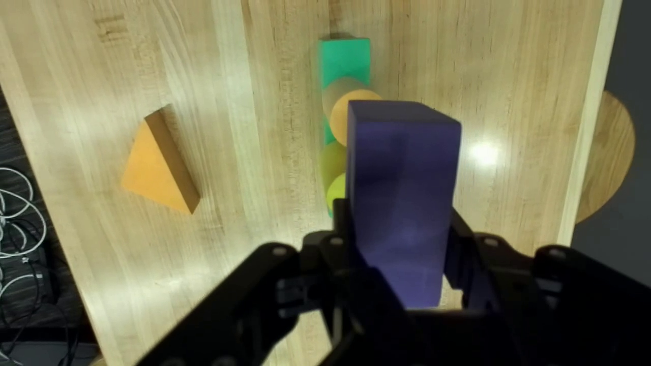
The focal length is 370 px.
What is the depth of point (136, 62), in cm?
35.4
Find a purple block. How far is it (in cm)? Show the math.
Pixel: (404, 203)
Edges: (350, 203), (451, 207)
Size in the image = sqrt((451 - 350)**2 + (207 - 203)**2) = 101 px
True size ~ 3.9 cm
Distance = focal length * true size / size in the image = 370 * 3.9 / 101 = 14.3 cm
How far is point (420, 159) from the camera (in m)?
0.138
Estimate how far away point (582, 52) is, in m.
0.381
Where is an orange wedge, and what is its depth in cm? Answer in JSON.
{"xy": [155, 171], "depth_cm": 35.5}
